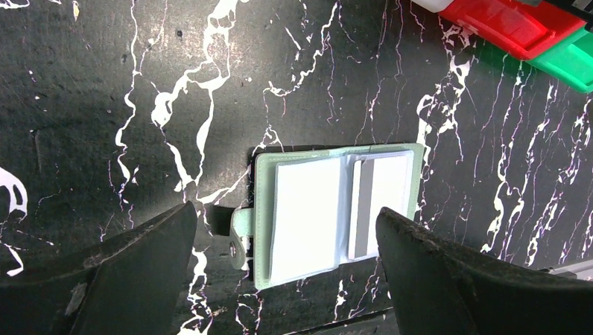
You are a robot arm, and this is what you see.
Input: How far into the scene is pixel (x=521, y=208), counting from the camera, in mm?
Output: 404 mm
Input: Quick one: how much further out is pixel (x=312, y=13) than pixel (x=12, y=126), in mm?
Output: 61 mm
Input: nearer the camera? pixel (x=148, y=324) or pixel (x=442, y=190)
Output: pixel (x=148, y=324)
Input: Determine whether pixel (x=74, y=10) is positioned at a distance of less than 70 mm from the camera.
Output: no
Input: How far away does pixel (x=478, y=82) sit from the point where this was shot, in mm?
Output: 313 mm
